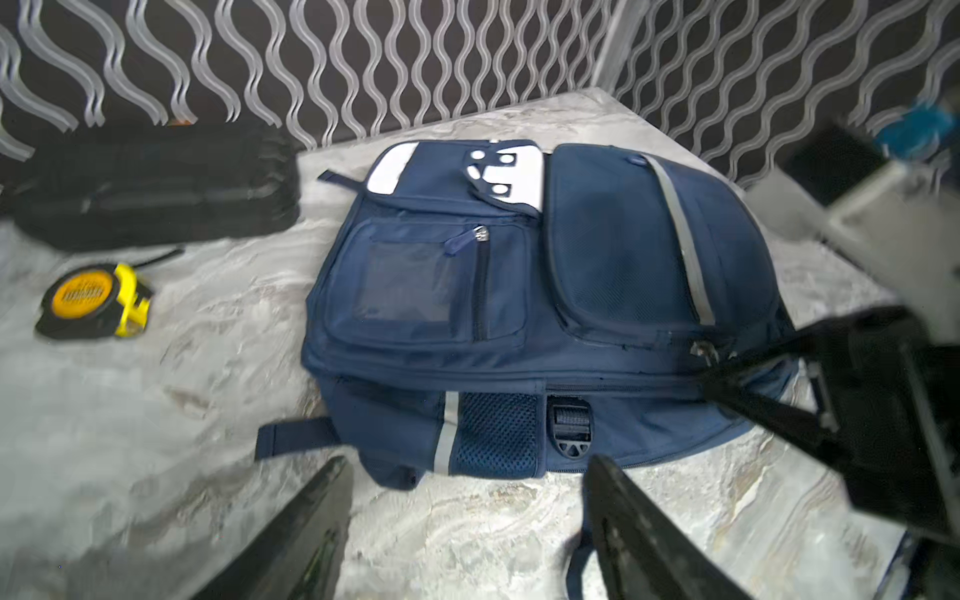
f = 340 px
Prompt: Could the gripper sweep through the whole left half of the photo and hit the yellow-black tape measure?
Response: yes

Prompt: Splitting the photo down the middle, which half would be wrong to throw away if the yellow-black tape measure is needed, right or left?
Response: left

